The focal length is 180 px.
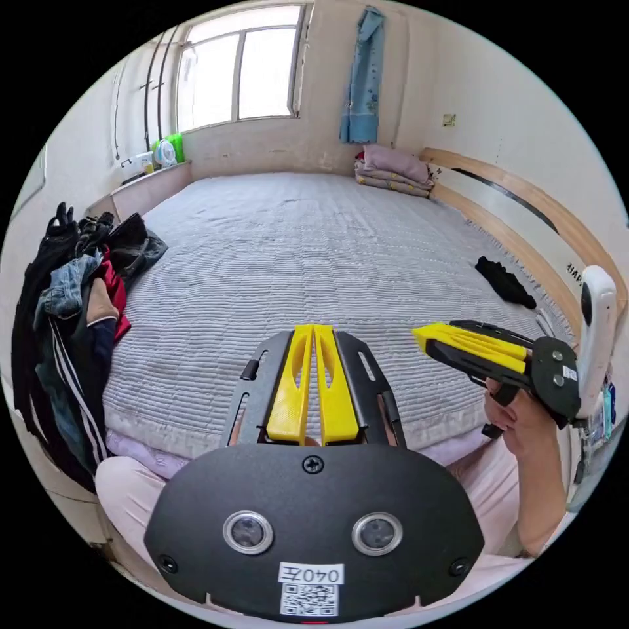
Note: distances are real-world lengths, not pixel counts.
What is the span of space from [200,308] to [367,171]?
1619mm

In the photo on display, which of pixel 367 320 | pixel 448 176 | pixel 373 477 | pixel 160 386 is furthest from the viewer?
pixel 448 176

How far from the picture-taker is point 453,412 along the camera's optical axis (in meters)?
0.240

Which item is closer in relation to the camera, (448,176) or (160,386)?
(160,386)

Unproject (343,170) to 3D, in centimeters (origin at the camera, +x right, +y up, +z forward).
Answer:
(26.2, 152.2, 151.2)

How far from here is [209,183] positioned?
3.810 feet

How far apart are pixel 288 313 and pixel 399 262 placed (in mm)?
383

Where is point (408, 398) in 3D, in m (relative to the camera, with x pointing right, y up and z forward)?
(0.141, -0.121, 0.254)

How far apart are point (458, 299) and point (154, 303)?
78.4 cm

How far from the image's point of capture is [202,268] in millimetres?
419

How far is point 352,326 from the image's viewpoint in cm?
33.5

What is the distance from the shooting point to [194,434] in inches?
7.70

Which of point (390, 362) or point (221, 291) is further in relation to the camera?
point (221, 291)

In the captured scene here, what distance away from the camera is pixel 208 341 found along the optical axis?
287mm

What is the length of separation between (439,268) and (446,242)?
327mm

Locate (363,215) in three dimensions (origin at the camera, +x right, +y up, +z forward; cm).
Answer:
(20.7, 47.8, 75.1)

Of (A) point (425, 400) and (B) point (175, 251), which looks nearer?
(A) point (425, 400)

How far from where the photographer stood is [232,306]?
13.49 inches

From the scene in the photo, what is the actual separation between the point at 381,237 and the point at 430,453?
650mm

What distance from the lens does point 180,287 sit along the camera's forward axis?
1.210ft

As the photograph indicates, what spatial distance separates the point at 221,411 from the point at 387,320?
13.05 inches

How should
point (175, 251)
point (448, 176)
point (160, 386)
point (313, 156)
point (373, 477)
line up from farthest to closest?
point (313, 156), point (448, 176), point (175, 251), point (160, 386), point (373, 477)

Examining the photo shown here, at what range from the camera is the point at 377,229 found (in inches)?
25.90
